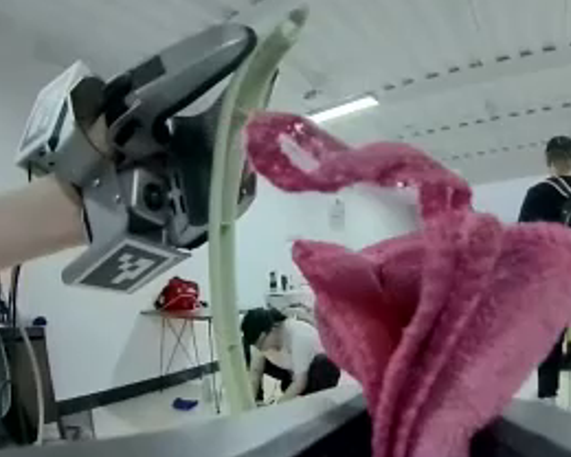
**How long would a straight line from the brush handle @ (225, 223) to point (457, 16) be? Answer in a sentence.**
Point (457, 16) lies at a distance from the brush handle @ (225, 223) of about 286 centimetres.

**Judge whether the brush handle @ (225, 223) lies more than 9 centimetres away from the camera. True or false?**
True.

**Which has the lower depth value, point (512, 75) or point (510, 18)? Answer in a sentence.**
For point (512, 75) versus point (510, 18), closer to the camera is point (510, 18).

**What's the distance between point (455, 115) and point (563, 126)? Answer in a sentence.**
A string stretched from point (455, 115) to point (563, 126) would measure 195 centimetres.

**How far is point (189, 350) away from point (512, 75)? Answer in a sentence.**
Measured point to point, point (189, 350) and point (512, 75) are 419 centimetres apart.

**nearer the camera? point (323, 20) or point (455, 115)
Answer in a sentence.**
Between point (323, 20) and point (455, 115), the one more in the foreground is point (323, 20).

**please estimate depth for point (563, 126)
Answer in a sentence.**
From where the picture was taken, point (563, 126) is about 371 centimetres away.

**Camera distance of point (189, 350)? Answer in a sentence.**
Measured from the camera, point (189, 350) is 333 centimetres away.

